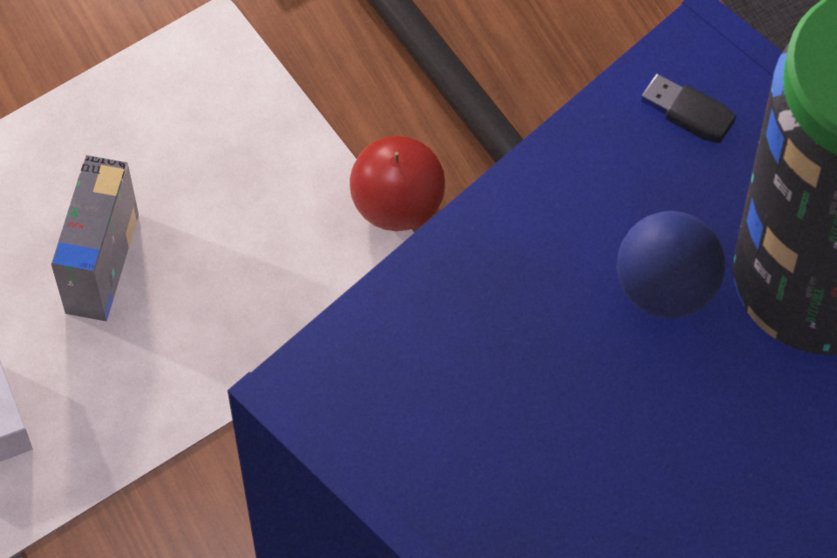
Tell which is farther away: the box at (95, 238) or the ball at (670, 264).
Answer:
box
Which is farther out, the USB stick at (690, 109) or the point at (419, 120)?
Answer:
point at (419, 120)
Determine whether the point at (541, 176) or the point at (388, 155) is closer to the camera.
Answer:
point at (541, 176)
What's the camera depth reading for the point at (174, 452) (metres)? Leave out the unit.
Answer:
1.6
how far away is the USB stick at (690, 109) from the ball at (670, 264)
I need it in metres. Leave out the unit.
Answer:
0.1
